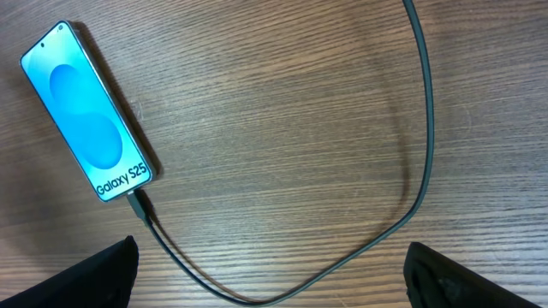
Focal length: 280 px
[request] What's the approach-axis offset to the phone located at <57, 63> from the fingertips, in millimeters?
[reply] About 167 mm.
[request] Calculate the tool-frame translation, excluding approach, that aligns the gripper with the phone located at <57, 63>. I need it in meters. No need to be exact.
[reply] The gripper should go 0.18 m to the left and 0.04 m up.
